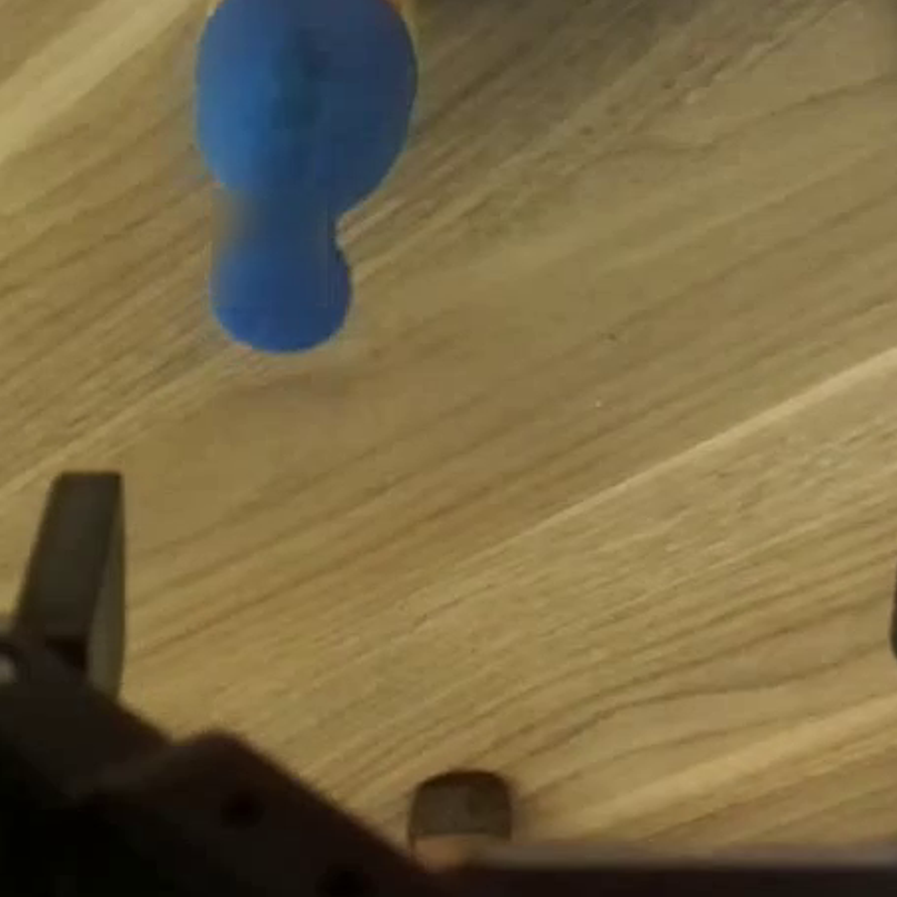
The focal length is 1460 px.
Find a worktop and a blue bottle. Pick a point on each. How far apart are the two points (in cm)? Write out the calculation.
Worktop: at (653, 258), depth ≈ 29.9 cm
Blue bottle: at (298, 90), depth ≈ 19.4 cm
Offset across the image ≈ 7.9 cm
Depth offset = 29.9 - 19.4 = 10.5 cm
Straight-line distance = √(offset across the image² + depth offset²) = √(7.9² + 10.5²) = 13.1 cm
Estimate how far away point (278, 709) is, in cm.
41.1
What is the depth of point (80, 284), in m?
0.32
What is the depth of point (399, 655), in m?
0.39
